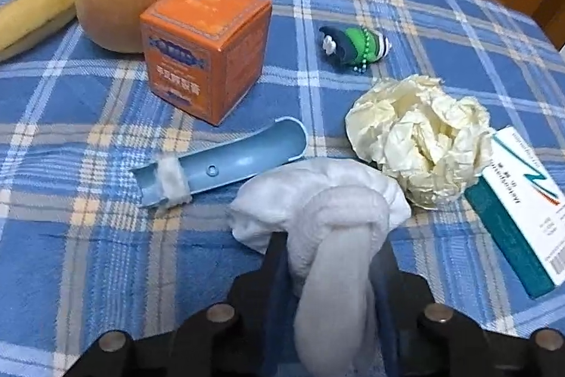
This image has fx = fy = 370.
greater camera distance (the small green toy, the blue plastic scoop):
the small green toy
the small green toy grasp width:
2.7cm
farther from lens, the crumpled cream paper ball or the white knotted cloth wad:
the crumpled cream paper ball
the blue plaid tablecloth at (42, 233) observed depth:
11.2cm
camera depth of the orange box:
13.4cm
